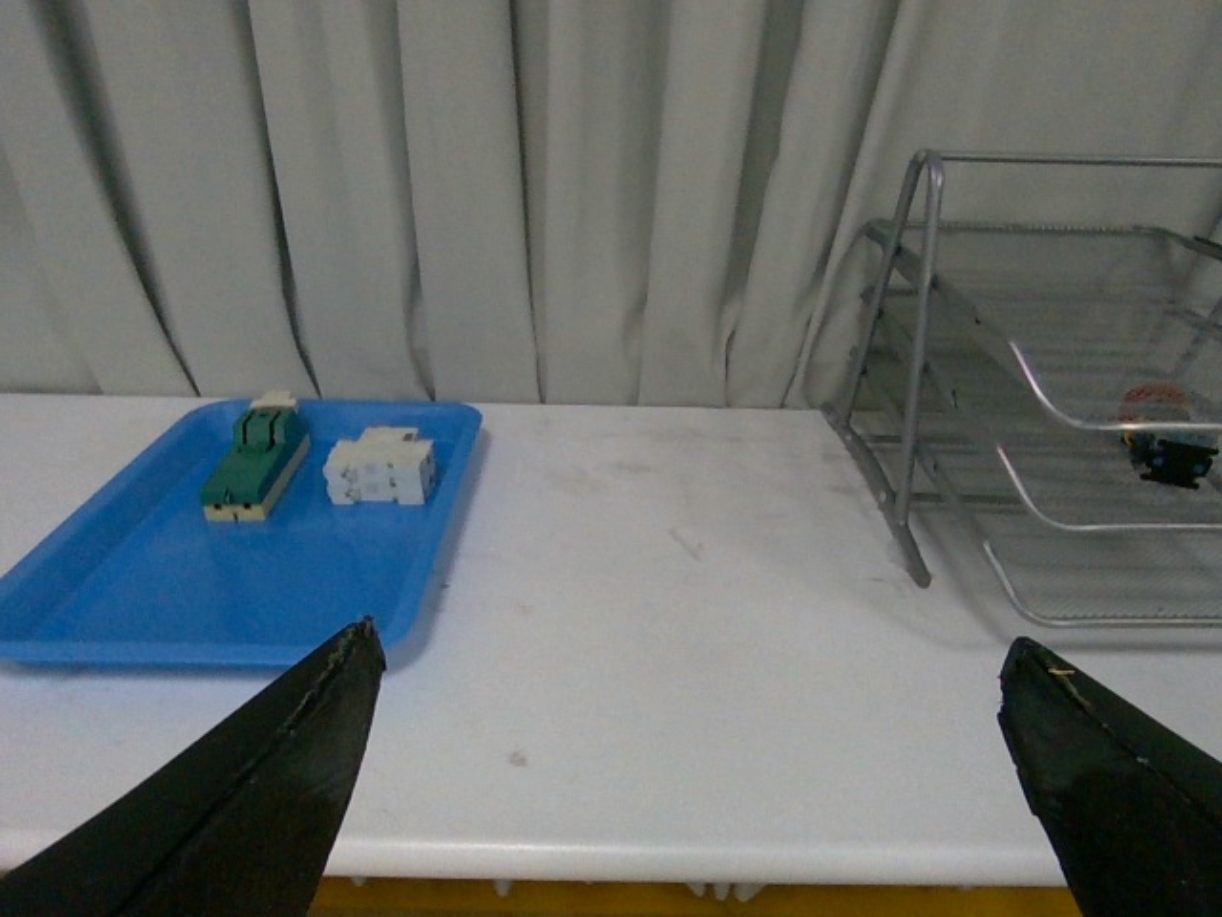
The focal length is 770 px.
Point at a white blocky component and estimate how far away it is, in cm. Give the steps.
Pixel: (384, 467)
Opposite edges: (325, 466), (434, 466)
Apparent size = 434 − 325 = 109 px
Real size ≈ 8.2 cm
Distance = focal length × real size / apparent size = 770 × 8.2 / 109 = 57.9 cm
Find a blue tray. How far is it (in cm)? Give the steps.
Pixel: (138, 583)
Opposite edges: (52, 533), (443, 533)
Apparent size = 443 − 52 = 391 px
Real size ≈ 26.5 cm
Distance = focal length × real size / apparent size = 770 × 26.5 / 391 = 52.2 cm
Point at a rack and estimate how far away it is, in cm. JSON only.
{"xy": [982, 440], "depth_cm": 47.5}
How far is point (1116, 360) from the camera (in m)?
0.700
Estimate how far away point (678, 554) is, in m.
0.554
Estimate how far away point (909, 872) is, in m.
0.352
